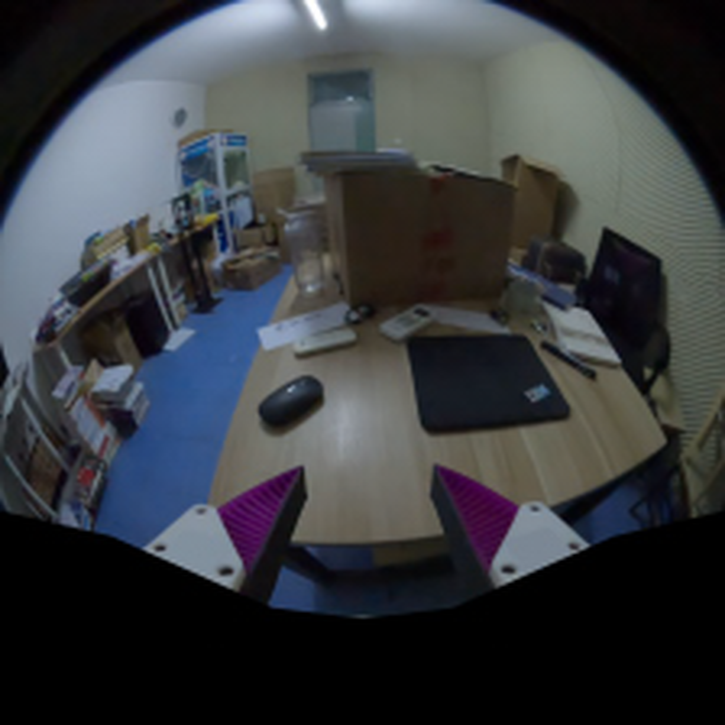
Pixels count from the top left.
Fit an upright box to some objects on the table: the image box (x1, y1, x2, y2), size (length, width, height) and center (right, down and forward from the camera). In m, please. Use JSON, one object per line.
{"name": "black computer mouse", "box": [259, 375, 324, 427], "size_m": [0.096, 0.040, 0.029], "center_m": [-0.102, 0.058, 0.395]}

